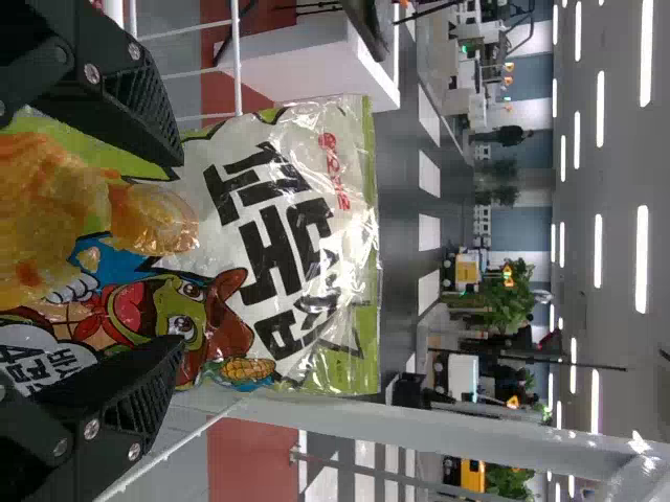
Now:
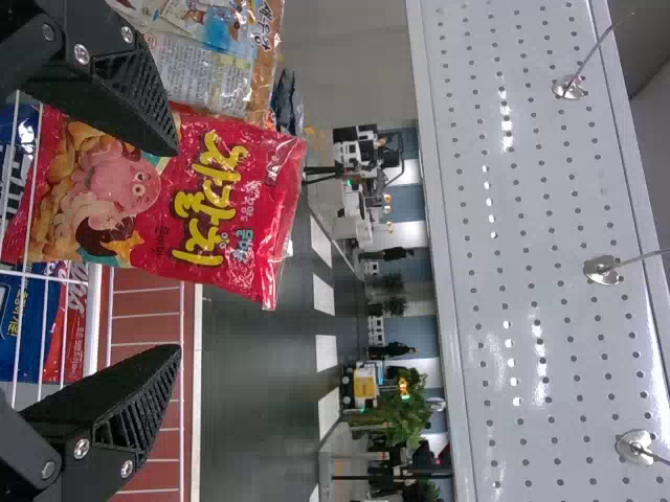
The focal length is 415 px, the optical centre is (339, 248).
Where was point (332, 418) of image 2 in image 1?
[431, 298]
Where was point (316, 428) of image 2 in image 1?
[415, 304]
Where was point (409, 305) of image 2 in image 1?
[521, 195]
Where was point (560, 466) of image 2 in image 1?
out of view
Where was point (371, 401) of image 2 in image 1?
[472, 285]
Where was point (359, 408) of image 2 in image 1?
[459, 291]
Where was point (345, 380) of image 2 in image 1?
[447, 263]
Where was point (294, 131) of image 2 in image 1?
out of view
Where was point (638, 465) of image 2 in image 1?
out of view
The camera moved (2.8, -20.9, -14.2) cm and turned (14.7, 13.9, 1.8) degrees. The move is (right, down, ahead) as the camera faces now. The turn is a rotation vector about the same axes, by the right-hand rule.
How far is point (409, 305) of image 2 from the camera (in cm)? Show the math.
In image 1: (521, 195)
Lens distortion: small
Corrected for the turn = (521, 195) rotated by (-14.7, -13.9, -1.8) degrees = (410, 299)
Disparity in y = 299 - 305 = -6 px, too small to triangulate
Depth ≈ 810.7 cm
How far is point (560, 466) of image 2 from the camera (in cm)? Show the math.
In image 1: out of view, so can't triangulate
Depth ≈ 32.7 cm
